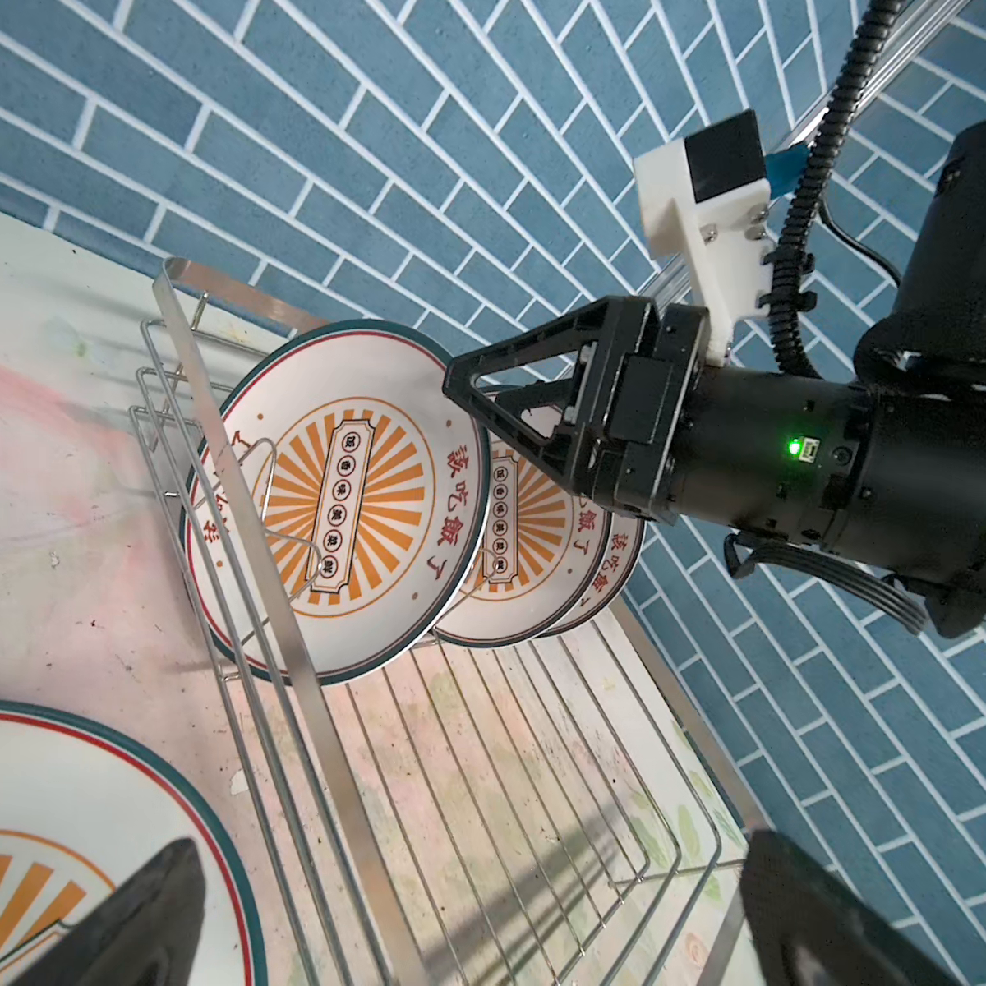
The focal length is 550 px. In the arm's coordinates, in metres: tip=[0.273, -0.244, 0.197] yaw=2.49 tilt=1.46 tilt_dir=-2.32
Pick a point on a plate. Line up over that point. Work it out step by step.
Plate: pixel (370, 484)
Spot straight below the gripper: below the picture
Offset right in the picture ~ -0.005 m
Offset up in the picture ~ 0.203 m
Picture right, in the arm's axes = (cos(yaw), sin(yaw)) = (cos(2.49), sin(2.49)) = (-0.795, 0.606)
Picture up, in the arm's axes = (-sin(yaw), cos(yaw)) = (-0.606, -0.795)
Move = offset right * picture right + offset up * picture up = -0.005 * (-0.795, 0.606) + 0.203 * (-0.606, -0.795) = (-0.119, -0.164) m
Target = tip + move = (0.273, -0.244) + (-0.119, -0.164) = (0.154, -0.408) m
Distance to move = sqrt((-0.119)**2 + (-0.164)**2) = 0.203 m
Lined up before the move (within 0.02 m)? 0.203 >= 0.02, so no
